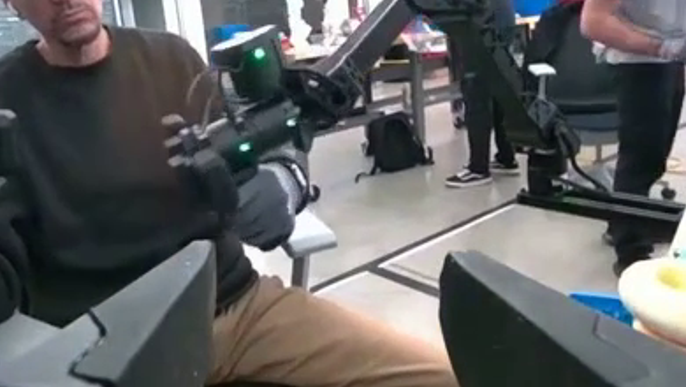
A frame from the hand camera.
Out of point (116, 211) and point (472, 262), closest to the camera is point (472, 262).
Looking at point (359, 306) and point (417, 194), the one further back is point (417, 194).
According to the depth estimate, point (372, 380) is 84 cm from the camera.
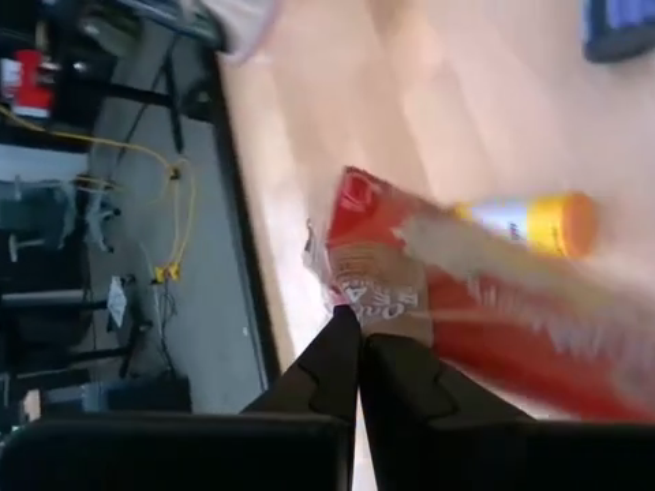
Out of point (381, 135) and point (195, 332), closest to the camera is point (381, 135).
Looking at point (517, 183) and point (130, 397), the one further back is point (130, 397).
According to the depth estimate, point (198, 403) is 257 cm from the camera.
